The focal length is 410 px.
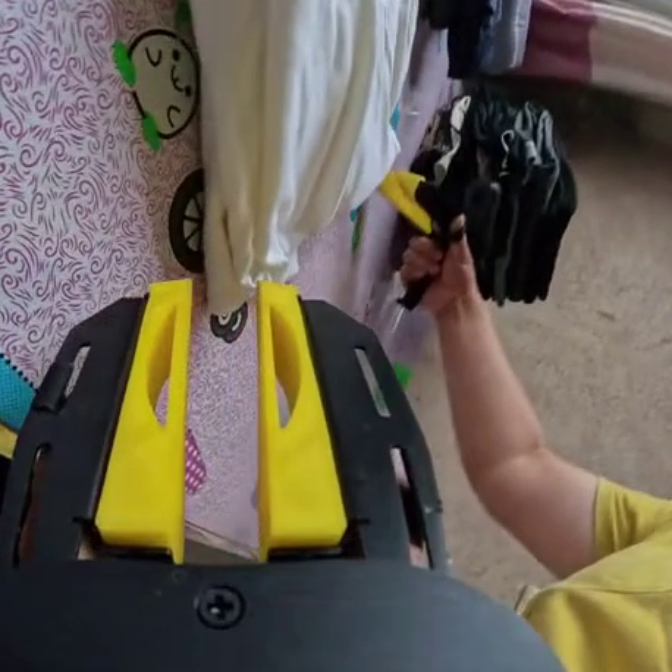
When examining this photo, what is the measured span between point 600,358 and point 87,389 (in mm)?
1164

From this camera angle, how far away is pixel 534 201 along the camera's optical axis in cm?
65.0

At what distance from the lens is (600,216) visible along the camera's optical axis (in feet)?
3.846

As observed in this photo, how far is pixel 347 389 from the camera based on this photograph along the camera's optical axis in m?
0.093

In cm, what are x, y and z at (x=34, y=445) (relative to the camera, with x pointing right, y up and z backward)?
(-5.6, -2.3, -6.4)

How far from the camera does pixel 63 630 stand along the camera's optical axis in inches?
1.54

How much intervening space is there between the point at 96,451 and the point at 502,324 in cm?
111.1

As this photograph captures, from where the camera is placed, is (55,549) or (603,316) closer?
(55,549)

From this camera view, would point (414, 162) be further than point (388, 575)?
Yes

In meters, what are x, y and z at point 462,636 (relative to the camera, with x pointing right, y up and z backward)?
(0.020, -0.043, -0.051)

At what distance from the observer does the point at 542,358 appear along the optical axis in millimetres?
1004

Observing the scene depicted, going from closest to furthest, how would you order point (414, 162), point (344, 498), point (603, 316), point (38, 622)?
point (38, 622)
point (344, 498)
point (414, 162)
point (603, 316)

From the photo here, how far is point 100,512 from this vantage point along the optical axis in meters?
0.060

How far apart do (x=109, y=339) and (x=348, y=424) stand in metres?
0.059

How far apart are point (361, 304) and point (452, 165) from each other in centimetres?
35.0

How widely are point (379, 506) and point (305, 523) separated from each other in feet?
0.045

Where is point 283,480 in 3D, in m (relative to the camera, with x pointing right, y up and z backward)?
(-0.009, -0.027, -0.074)

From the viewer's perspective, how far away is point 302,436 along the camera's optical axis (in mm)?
82

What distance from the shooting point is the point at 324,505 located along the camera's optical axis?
7.1 cm

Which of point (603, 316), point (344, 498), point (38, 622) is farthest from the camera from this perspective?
point (603, 316)

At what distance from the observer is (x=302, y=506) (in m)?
0.071

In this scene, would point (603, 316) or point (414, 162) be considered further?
point (603, 316)
